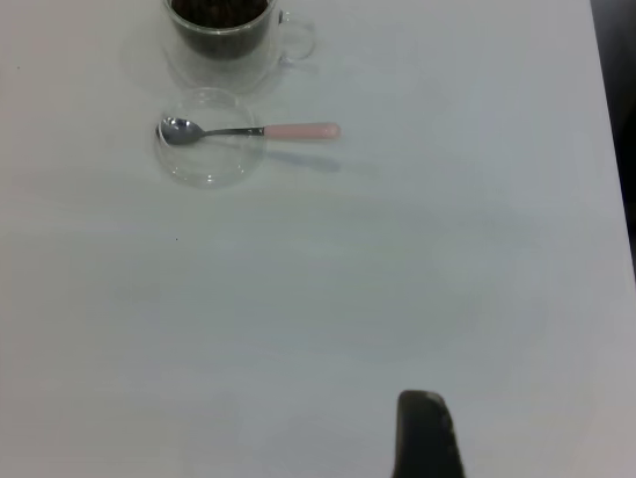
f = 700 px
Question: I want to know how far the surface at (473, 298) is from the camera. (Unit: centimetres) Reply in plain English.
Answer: Roughly 51.0 centimeters from the viewpoint.

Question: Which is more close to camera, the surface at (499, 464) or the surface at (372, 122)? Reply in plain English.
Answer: The nearer one is the surface at (499, 464).

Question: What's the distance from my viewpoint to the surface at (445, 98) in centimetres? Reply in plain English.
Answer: About 60.3 centimeters from the camera.

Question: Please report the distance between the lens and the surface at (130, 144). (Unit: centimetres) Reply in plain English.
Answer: Somewhere near 56.0 centimeters.

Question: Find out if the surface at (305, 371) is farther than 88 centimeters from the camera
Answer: No.

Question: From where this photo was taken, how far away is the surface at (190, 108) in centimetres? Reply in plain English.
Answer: Looks like 58.1 centimeters.

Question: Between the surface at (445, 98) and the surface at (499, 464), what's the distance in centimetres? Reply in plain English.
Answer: About 30.3 centimeters, straight-line.

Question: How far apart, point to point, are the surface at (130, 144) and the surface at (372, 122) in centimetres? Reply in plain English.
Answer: ~19.7 centimeters

